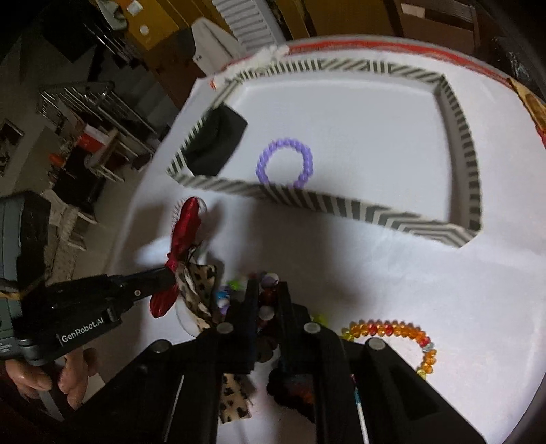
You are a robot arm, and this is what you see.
Operator: Between the surface at (114, 159) and the surface at (311, 276), what's the distance? Use millimetres. Tell me briefly.
Robot: approx 3360 millimeters
Operator: how much deeper in the frame is the surface at (404, 177) than the surface at (436, 273)
Use millimetres. Tell me briefly.
Robot: I'd say 34 millimeters.
Operator: From the camera's point of view, is the surface at (252, 108) or the surface at (398, 196) farther away? Tell me briefly.
Robot: The surface at (252, 108) is more distant.
